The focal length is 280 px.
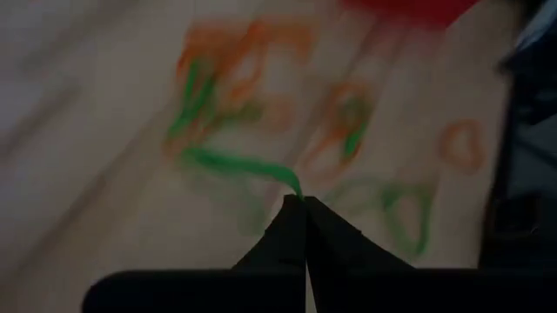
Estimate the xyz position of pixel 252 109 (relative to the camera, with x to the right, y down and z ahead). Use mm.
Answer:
(-28, -50, 289)

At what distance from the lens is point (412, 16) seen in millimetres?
402

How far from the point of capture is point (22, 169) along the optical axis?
0.741ft

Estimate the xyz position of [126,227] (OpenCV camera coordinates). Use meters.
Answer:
(-0.123, 0.054, 0.223)

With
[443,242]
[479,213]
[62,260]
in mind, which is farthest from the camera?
[479,213]

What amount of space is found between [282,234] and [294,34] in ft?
1.058

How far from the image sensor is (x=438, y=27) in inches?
15.88

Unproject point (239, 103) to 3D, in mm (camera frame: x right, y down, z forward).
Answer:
(-42, -58, 289)

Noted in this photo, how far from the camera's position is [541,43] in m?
0.421

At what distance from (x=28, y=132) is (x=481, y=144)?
46.0cm

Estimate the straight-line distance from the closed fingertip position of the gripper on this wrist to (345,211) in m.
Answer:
0.164

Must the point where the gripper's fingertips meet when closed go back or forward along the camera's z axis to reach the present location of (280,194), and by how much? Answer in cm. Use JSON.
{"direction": "forward", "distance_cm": 14.9}

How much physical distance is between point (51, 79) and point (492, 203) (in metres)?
0.451

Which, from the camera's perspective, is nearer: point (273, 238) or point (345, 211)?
point (273, 238)

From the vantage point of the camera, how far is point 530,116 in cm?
36.1

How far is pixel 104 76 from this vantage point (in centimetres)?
27.3

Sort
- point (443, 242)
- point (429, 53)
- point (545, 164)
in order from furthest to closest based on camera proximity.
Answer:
point (429, 53) → point (545, 164) → point (443, 242)

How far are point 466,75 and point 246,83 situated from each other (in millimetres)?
294

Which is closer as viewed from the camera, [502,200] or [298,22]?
[502,200]

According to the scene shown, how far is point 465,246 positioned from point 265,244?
28.2 centimetres

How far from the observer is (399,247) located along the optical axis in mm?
258

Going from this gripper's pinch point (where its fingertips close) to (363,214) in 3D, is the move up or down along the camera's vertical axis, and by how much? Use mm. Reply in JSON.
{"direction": "down", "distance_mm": 33}

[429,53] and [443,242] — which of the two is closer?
[443,242]

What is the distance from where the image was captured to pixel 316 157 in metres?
0.280

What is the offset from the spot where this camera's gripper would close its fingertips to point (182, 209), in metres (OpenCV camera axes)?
(-0.093, 0.024, 0.127)

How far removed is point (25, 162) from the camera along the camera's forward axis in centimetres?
22.9

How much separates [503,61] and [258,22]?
0.351 metres
